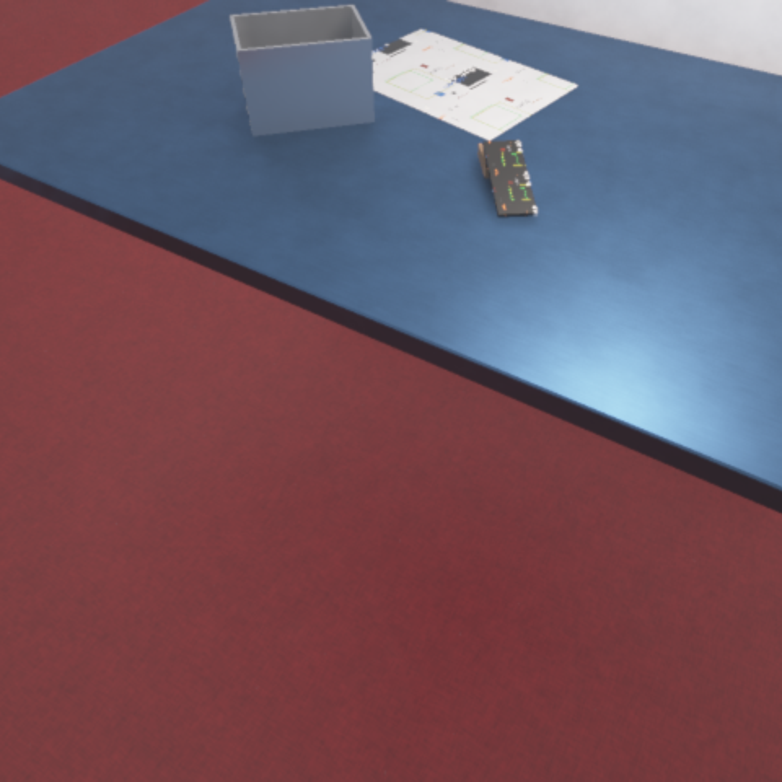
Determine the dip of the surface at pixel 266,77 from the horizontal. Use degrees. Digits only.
90
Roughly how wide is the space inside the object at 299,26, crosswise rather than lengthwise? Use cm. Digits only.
10.1
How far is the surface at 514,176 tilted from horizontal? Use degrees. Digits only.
10
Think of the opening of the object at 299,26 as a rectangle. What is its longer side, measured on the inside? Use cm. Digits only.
15.1
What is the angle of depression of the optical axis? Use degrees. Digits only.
49
